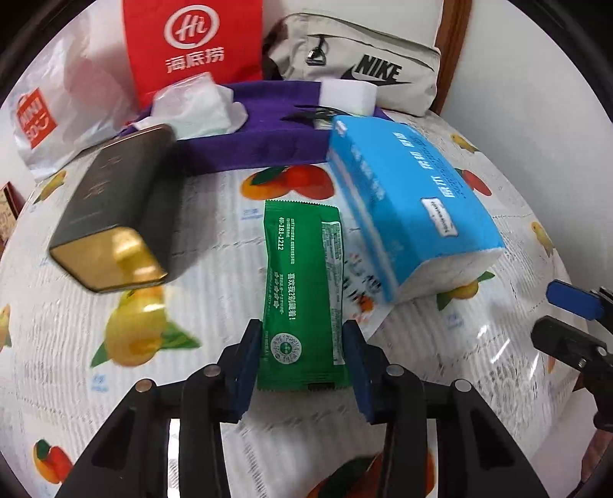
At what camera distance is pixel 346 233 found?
17.6 centimetres

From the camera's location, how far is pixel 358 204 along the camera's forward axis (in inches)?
6.65

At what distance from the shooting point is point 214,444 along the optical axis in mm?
45

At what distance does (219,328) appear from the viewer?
0.425 feet

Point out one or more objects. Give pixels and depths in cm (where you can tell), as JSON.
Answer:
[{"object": "white sponge", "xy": [346, 95], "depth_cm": 25.0}, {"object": "purple towel", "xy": [267, 126]}, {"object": "blue tissue pack", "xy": [406, 199], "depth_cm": 11.9}, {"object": "grey Nike pouch", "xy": [359, 65]}, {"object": "red paper bag", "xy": [196, 46]}, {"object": "white plastic shopping bag", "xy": [57, 112]}]

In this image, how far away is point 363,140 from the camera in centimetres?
15.1

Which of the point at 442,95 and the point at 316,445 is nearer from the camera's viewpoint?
the point at 316,445

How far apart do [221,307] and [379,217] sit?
0.112 meters

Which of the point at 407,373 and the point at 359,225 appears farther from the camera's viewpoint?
the point at 359,225

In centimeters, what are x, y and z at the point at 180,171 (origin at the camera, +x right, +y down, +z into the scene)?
(-10.8, -8.4, 17.6)

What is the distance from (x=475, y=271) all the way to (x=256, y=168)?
0.209m

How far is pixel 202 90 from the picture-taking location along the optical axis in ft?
0.641

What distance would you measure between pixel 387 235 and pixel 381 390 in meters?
0.089

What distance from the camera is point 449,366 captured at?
0.123m

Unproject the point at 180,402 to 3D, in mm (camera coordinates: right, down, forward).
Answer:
(-42, 47, 64)

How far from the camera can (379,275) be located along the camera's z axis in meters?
0.151

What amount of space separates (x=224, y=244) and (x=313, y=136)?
0.422 ft

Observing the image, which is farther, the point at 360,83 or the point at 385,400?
the point at 360,83
